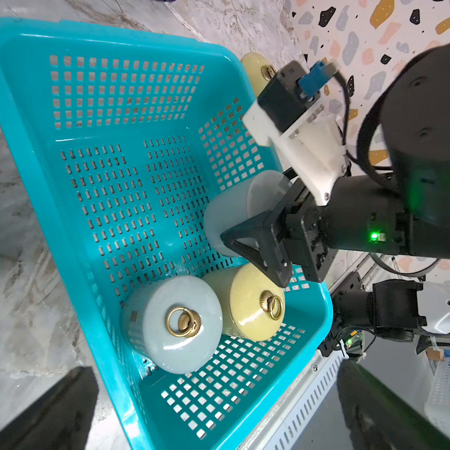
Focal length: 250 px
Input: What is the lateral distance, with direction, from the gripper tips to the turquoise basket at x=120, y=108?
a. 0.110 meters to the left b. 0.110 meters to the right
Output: a. 0.110 meters to the left
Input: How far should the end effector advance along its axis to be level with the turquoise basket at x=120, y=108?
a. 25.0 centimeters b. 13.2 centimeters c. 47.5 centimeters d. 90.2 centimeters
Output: a. 25.0 centimeters
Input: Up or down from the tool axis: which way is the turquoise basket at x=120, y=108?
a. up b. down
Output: a. up
